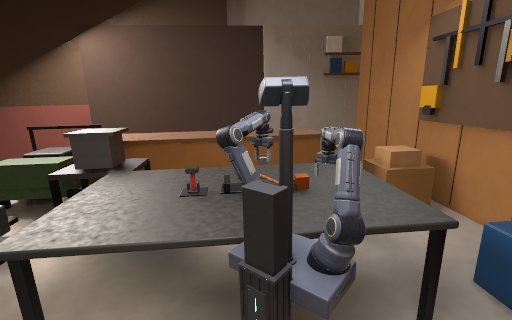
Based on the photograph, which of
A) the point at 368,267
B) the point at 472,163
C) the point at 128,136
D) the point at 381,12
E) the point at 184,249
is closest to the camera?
the point at 368,267

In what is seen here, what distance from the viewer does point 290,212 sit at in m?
1.00

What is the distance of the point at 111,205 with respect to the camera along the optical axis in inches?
71.73

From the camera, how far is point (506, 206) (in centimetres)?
286.9

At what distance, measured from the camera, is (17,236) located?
1.43 metres

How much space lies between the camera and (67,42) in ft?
18.60

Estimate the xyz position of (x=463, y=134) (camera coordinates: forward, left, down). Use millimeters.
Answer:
(3362, -2640, -324)

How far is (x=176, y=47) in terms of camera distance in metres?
5.88

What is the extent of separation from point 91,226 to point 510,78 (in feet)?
13.00

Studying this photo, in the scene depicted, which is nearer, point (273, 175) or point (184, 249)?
point (273, 175)

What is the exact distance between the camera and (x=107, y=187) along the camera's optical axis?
2.19 m

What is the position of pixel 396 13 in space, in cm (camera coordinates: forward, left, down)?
(458.0, -243.5, -253.9)

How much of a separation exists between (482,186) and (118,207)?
151.99 inches

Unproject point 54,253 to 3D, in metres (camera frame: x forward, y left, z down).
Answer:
(1.305, 0.995, 0.462)

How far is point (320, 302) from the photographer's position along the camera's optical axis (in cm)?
87.3

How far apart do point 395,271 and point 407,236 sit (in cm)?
73.7

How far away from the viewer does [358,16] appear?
624.7 cm

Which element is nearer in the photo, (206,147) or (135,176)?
(135,176)

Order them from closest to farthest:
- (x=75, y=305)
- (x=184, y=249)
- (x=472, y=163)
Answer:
(x=75, y=305) → (x=184, y=249) → (x=472, y=163)

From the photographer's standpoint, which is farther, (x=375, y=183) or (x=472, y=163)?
(x=472, y=163)

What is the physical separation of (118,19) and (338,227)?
6.59 m

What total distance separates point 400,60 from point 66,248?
5159mm

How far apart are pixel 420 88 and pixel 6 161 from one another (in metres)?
6.25
